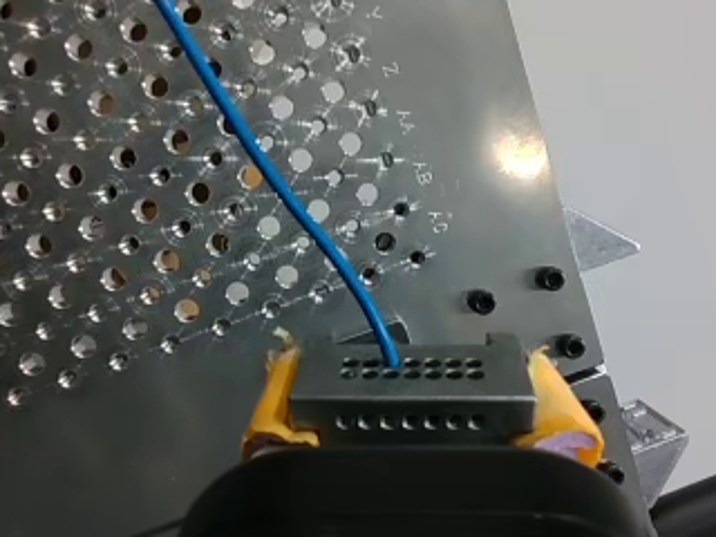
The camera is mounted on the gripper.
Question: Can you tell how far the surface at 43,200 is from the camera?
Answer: 25.2 cm.

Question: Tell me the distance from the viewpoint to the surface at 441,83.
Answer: 25.5 cm.

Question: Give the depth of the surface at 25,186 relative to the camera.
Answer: 25.3 cm.

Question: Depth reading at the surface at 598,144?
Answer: 28.7 cm.

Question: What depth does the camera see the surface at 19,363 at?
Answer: 26.0 cm.

